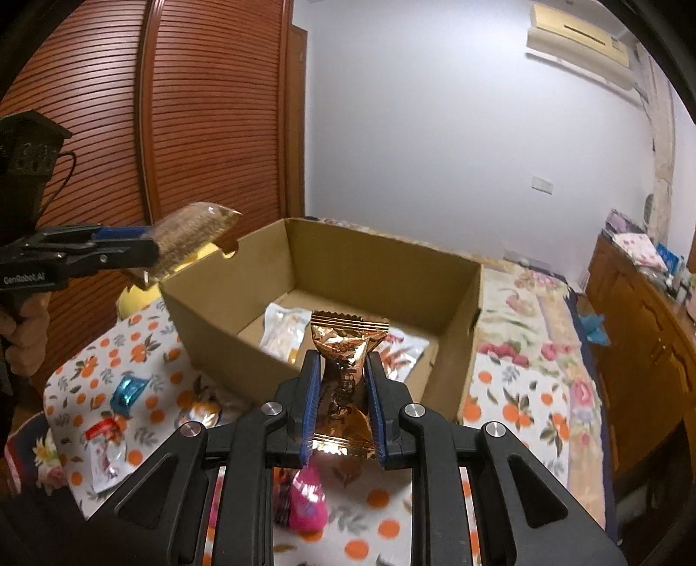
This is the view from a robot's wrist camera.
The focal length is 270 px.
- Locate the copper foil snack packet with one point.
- (346, 352)
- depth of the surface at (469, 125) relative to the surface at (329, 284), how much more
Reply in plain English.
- Relative to the camera, the surface at (469, 125) is deeper than the surface at (329, 284) by 1.033 metres.
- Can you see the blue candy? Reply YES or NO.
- YES
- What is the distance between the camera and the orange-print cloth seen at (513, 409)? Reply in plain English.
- From where the picture was taken, the orange-print cloth seen at (513, 409) is about 0.249 metres away.
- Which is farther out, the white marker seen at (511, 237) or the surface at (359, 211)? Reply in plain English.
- I can't tell, because I don't see any white marker.
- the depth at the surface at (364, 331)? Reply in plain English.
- The surface at (364, 331) sits 0.122 metres from the camera.
